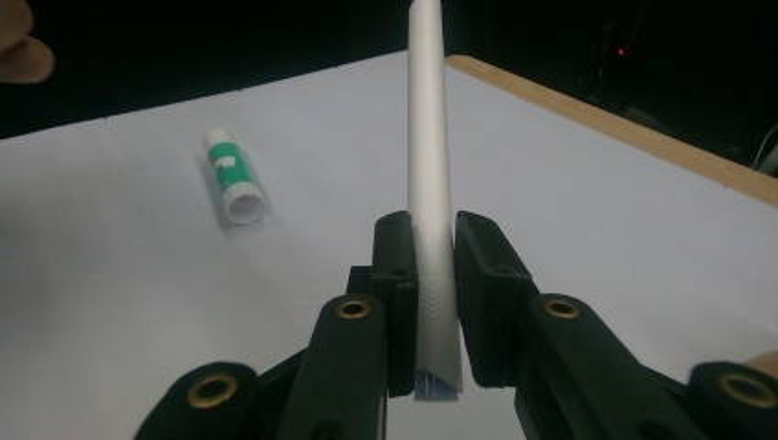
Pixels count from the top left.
**For a person standing where the camera is and facing the same way, which hand, right or left, is nearer to the small white cap at (244, 200)?**
Left.

**Which side edge of the image, right or left, would the small white cap at (244, 200) reach if pushed sideways along the longest route out?**
Right.

